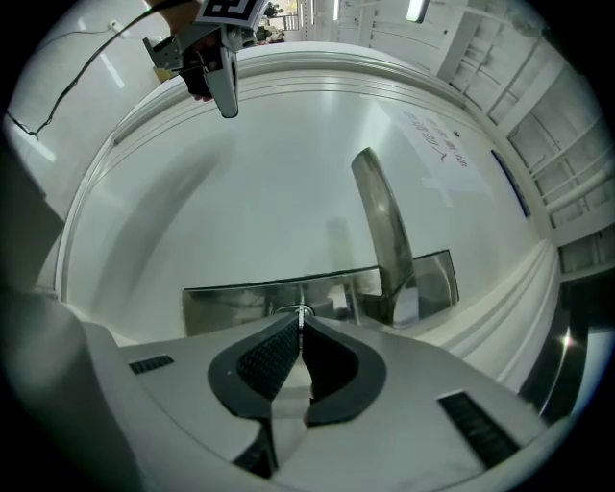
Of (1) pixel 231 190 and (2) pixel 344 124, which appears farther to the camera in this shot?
(2) pixel 344 124

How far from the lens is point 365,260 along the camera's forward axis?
0.487 feet

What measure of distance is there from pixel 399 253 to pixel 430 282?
0.11m

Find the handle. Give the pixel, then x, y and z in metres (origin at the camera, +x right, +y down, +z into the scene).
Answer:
(384, 222), at (0.051, -0.014, 0.088)

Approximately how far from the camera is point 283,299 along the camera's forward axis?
13.4 centimetres

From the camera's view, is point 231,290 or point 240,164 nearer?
point 231,290

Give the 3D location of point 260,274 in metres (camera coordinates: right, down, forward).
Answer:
(-0.047, 0.032, 0.144)

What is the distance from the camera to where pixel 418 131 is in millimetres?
227

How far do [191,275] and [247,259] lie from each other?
7.4cm

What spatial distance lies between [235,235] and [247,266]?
0.128 feet

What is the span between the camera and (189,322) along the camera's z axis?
12.4cm

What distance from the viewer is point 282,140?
0.659ft

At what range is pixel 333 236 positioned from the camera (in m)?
0.16

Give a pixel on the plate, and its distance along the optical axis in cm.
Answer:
(232, 303), 13.1 cm

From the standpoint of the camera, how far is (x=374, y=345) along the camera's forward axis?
0.198 feet

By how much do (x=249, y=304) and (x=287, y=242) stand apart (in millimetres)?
74

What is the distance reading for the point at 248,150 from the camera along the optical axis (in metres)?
0.20

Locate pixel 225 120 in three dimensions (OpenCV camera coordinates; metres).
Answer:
(-0.173, -0.261, 0.228)

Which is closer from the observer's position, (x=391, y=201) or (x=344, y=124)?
(x=391, y=201)

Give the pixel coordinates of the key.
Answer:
[300, 312]
